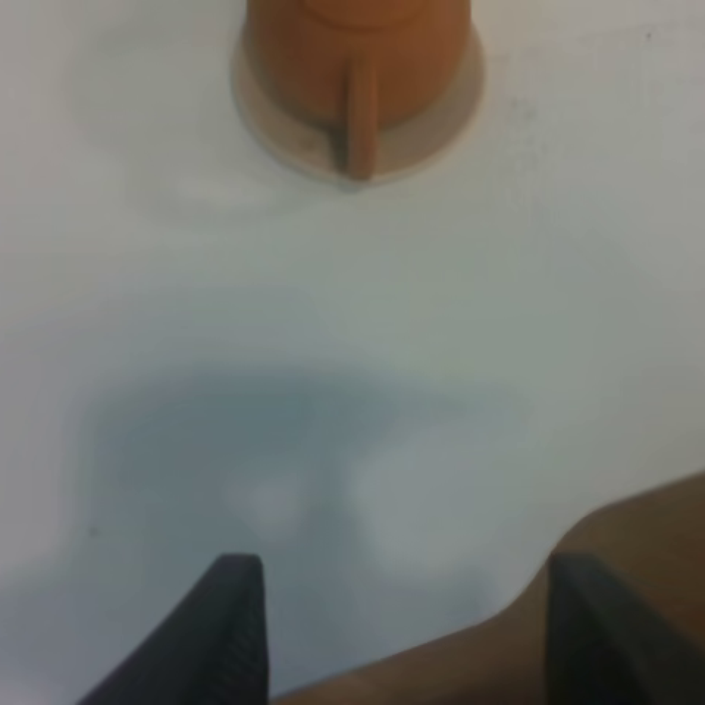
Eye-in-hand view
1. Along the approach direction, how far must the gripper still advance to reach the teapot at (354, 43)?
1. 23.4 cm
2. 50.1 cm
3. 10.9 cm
1.
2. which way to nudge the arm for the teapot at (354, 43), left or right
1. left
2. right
1.
